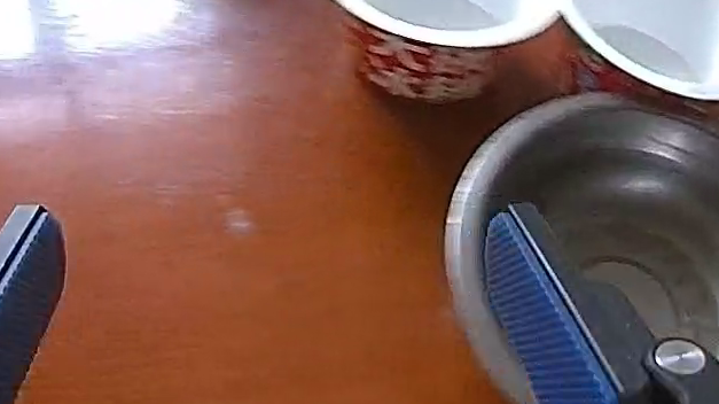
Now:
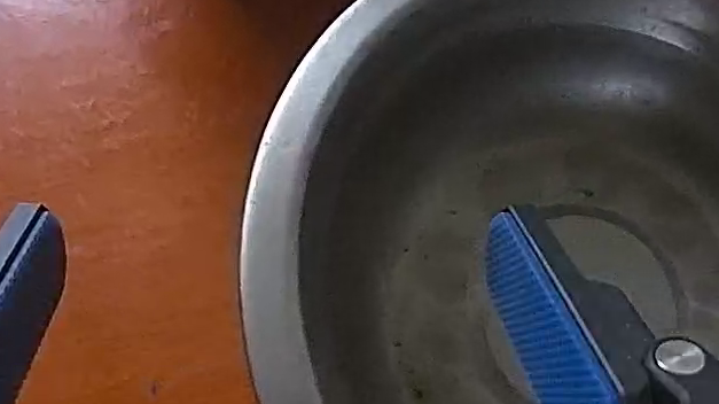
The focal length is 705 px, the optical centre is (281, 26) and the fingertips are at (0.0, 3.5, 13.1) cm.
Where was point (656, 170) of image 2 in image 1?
[669, 239]
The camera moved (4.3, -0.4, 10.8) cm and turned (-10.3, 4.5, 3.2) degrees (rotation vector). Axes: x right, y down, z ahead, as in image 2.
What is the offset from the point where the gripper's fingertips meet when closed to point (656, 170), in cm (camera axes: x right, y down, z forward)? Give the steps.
Match in image 1: (669, 239)
Lens distortion: too large to triangulate
Estimated depth ~ 14.9 cm
Right of the camera ~ 9.0 cm
Down from the camera ~ 3.4 cm
Offset = (right, down, depth) - fingertips = (9.0, 3.4, 14.9) - (0.0, 3.5, 13.1) = (9.0, -0.1, 1.8) cm
Would closing now pinch that exact spot? no
